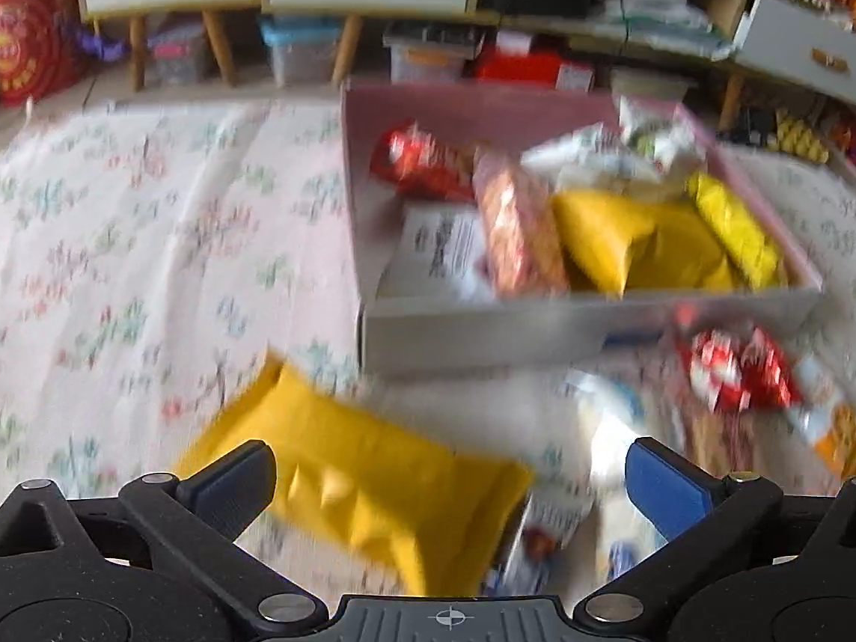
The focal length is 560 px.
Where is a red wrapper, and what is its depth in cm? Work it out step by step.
Location: (408, 159)
Opposite edges: (410, 197), (443, 144)
Size in the image = sqrt((443 - 410)**2 + (197 - 144)**2) = 62 px
Actual size ~ 3.5 cm
Depth = focal length * actual size / size in the image = 560 * 3.5 / 62 = 31.6 cm
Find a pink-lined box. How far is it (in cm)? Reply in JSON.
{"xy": [408, 334], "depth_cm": 22.4}
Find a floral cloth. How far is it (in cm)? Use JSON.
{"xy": [117, 274], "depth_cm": 26.9}
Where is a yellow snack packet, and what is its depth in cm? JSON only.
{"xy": [424, 510], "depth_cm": 17.5}
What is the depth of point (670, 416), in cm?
22.3
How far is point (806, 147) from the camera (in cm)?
119.2
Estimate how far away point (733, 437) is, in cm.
21.9
